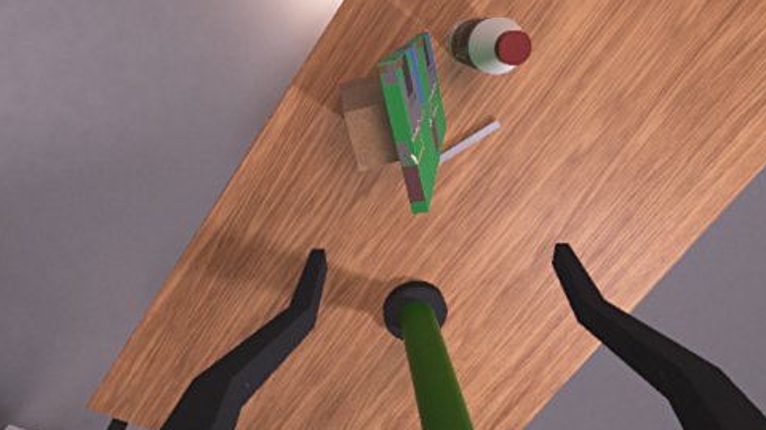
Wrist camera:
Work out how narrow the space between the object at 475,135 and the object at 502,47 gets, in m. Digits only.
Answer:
0.071
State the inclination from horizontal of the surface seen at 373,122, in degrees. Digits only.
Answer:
0
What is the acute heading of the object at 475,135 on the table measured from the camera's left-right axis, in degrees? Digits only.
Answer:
32
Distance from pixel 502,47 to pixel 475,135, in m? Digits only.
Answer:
0.173
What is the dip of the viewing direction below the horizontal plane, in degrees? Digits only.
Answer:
66
